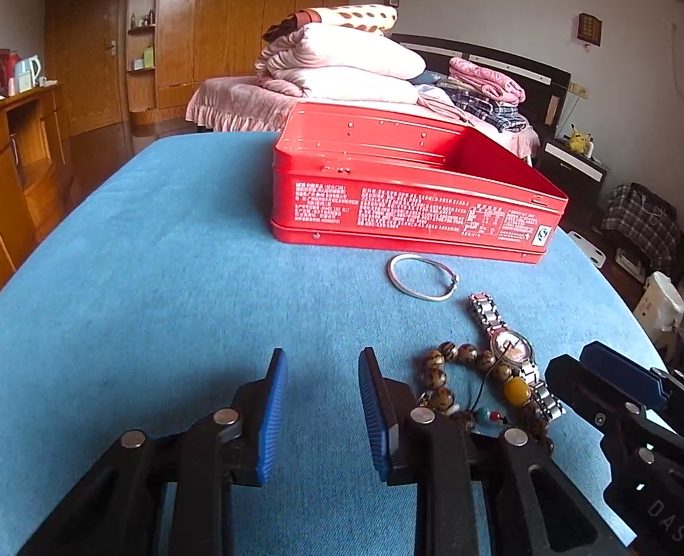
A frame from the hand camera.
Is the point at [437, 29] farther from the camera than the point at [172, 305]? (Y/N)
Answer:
Y.
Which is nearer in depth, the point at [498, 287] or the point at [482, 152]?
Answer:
point at [498, 287]
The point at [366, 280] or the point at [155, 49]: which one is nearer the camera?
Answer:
point at [366, 280]
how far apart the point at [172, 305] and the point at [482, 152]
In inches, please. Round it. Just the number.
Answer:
15
